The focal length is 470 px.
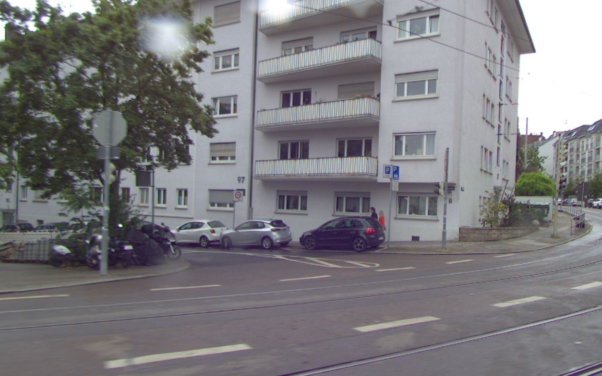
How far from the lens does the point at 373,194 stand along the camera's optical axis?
24.6 meters

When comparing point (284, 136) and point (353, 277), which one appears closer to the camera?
point (353, 277)

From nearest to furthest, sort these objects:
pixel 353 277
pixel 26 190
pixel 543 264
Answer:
pixel 353 277, pixel 543 264, pixel 26 190

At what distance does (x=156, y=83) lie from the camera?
666 inches

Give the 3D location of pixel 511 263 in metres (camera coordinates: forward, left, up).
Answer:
(13.72, -6.18, -2.12)

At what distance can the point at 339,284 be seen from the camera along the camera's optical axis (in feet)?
31.5

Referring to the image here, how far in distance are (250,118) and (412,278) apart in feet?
66.2

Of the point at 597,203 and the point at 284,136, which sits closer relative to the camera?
the point at 284,136

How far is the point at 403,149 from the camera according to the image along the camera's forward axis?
2321 centimetres

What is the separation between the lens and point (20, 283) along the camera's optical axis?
939 cm

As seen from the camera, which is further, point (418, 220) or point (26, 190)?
point (26, 190)

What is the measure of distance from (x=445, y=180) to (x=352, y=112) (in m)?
5.53

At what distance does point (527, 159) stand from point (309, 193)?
50.0 meters

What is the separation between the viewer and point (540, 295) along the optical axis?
333 inches

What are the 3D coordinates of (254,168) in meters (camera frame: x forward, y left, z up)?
(27.91, 2.73, 1.09)

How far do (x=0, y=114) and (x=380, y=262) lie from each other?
12.7m

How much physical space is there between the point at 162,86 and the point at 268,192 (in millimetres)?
12002

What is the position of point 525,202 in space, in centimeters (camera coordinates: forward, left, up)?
(3545, -1700, -102)

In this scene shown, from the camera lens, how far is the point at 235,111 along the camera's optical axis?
2931 centimetres

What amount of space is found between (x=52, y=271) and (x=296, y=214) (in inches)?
667

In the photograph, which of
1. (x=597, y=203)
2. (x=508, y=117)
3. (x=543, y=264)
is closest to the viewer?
(x=543, y=264)

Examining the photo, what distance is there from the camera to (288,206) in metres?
27.3

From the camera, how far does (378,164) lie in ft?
77.7
